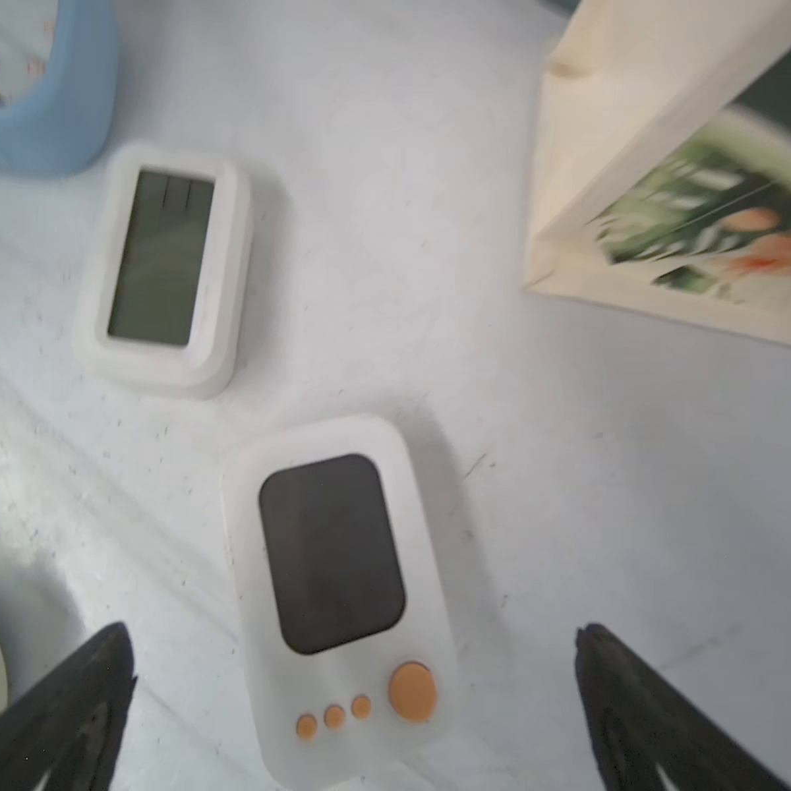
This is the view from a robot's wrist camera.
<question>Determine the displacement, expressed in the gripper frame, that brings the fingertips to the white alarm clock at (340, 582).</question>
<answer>Left 6 millimetres; down 29 millimetres; forward 43 millimetres</answer>
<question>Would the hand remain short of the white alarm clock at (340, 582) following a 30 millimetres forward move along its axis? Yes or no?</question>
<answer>Yes</answer>
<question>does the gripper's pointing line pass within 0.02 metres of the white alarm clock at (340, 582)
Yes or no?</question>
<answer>No</answer>
